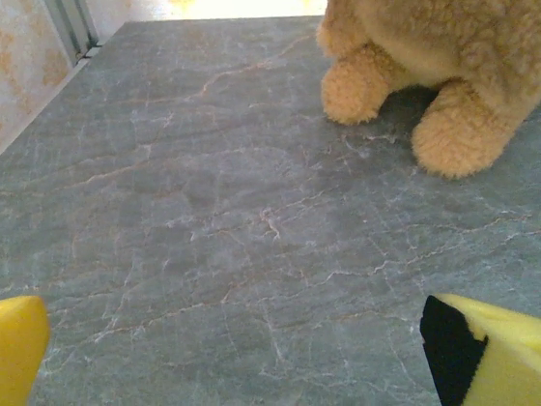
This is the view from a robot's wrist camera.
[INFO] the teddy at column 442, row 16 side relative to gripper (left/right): right
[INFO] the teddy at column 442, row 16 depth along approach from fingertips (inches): 5
